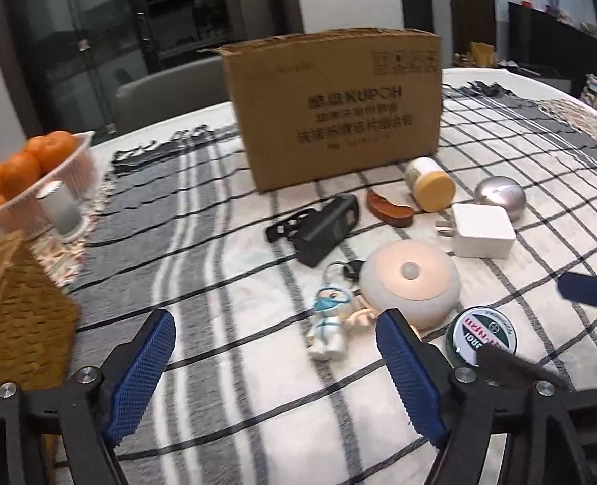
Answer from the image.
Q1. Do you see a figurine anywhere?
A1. yes

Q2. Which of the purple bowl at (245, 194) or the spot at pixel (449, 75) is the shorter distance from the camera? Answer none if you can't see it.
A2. none

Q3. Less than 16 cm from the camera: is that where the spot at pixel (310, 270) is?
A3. no

